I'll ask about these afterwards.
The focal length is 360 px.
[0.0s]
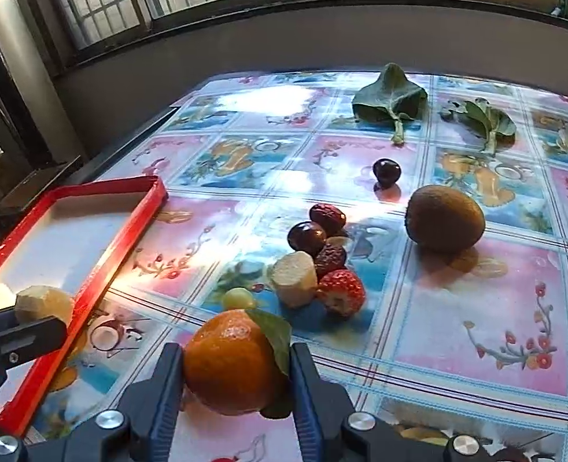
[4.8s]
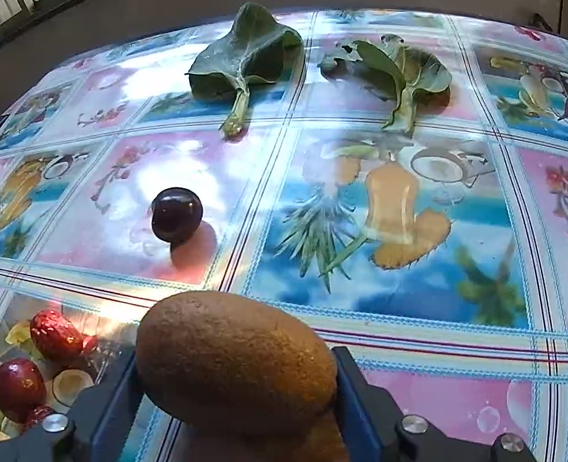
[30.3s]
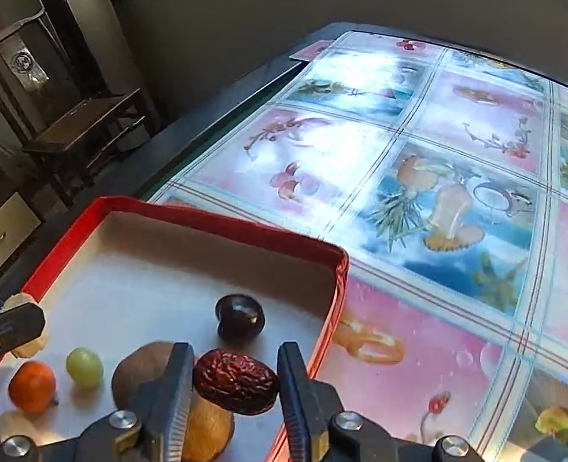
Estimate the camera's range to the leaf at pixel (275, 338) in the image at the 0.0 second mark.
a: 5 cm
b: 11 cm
b
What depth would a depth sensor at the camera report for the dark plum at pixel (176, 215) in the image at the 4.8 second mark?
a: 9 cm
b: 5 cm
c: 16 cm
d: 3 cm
c
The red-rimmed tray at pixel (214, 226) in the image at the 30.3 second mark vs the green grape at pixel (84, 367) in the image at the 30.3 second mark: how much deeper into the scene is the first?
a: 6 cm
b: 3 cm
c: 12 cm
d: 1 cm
a
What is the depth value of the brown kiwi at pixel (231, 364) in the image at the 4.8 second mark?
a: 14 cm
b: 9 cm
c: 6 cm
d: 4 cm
b
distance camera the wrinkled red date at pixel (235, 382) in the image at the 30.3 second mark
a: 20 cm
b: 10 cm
b
